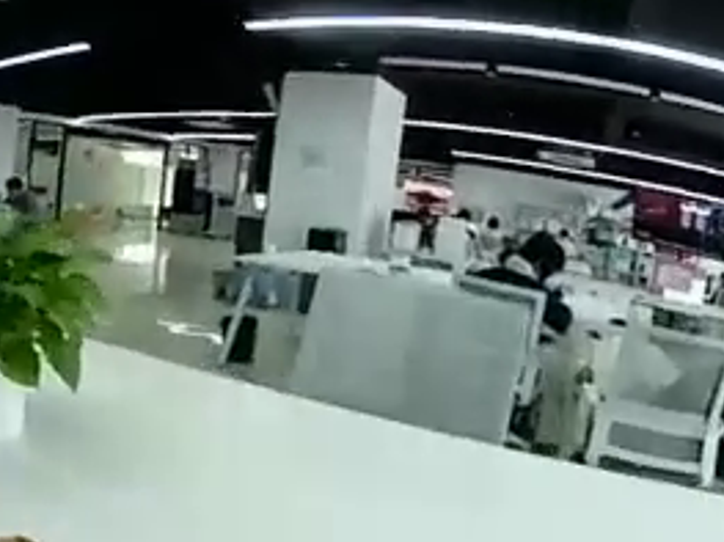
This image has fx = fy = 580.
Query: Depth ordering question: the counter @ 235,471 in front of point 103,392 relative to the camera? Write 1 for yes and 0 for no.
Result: 1
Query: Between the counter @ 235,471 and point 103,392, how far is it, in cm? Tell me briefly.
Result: The estimated distance from the counter @ 235,471 to point 103,392 is 38.5 centimetres.
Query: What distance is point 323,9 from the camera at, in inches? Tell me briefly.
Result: Along the camera's viewing axis, point 323,9 is 154.4 inches out.
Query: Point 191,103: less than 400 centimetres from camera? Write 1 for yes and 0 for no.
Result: 0
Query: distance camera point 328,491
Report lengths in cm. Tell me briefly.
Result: Point 328,491 sits 75.2 centimetres from the camera.
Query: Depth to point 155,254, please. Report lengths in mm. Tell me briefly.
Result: Point 155,254 sits 5033 millimetres from the camera.
